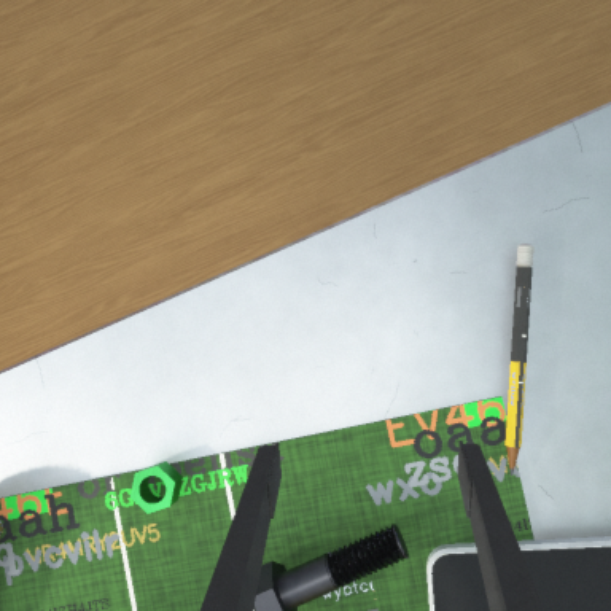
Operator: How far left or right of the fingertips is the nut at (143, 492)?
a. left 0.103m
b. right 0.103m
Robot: a
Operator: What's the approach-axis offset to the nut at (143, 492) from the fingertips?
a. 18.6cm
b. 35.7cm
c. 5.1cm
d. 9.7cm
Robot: d
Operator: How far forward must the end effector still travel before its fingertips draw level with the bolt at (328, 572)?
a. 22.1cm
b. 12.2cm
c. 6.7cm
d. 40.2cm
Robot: c
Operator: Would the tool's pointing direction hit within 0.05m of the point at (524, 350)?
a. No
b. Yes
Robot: a
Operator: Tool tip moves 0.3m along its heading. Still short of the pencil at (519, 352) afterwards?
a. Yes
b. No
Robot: b
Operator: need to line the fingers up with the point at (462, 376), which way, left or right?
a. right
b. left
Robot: a
